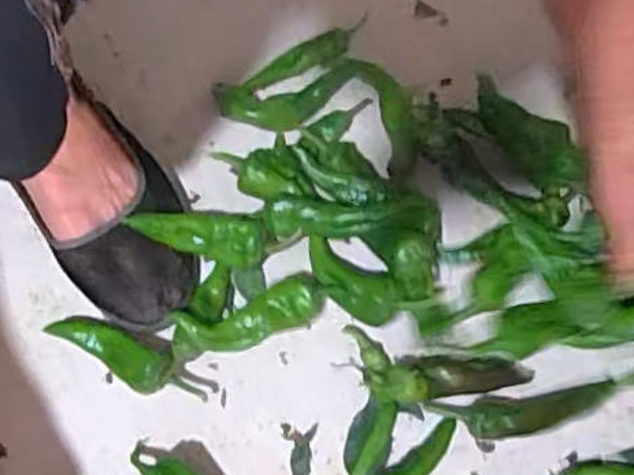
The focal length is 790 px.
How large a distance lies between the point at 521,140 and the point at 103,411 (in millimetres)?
325

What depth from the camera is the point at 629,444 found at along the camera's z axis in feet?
1.617

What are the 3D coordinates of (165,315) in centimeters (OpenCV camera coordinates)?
(-9.6, 4.9, 48.7)

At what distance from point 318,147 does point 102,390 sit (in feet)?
0.712

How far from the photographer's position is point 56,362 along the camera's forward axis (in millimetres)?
494

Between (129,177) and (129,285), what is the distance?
0.074 metres

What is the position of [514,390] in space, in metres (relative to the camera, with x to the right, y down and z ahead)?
(0.123, 0.098, 0.504)

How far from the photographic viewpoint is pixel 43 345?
1.644 ft

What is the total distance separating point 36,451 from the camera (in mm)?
471

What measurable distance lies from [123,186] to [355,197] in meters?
0.151

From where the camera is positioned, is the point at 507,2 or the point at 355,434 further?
the point at 507,2

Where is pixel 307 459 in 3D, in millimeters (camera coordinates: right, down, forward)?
(-7, 136, 477)

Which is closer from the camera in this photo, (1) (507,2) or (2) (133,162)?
(2) (133,162)

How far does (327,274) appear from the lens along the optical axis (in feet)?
1.686

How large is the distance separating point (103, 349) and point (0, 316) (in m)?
0.080

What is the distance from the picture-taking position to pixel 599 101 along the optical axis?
433 mm

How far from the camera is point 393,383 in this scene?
47.1 cm

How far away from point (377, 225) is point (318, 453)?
0.477ft

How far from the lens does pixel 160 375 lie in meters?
0.471

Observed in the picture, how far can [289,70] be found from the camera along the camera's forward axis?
58.8cm
